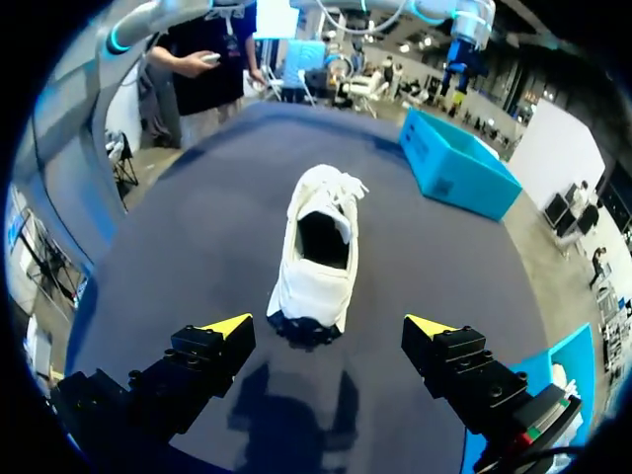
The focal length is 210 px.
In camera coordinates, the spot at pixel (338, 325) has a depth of 23 centimetres.
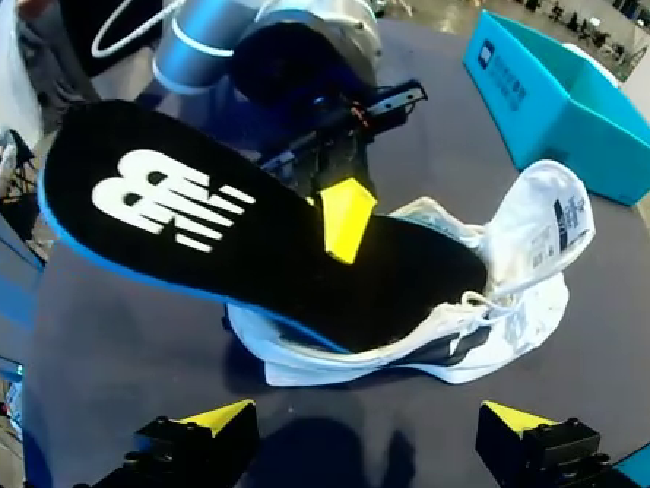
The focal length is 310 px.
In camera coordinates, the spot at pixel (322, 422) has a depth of 21 centimetres.
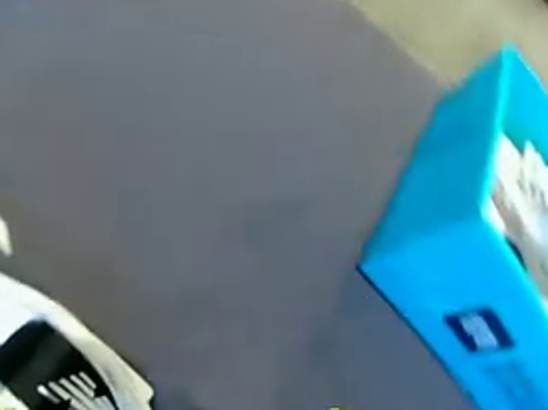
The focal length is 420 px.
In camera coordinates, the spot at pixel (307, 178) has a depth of 38 centimetres.
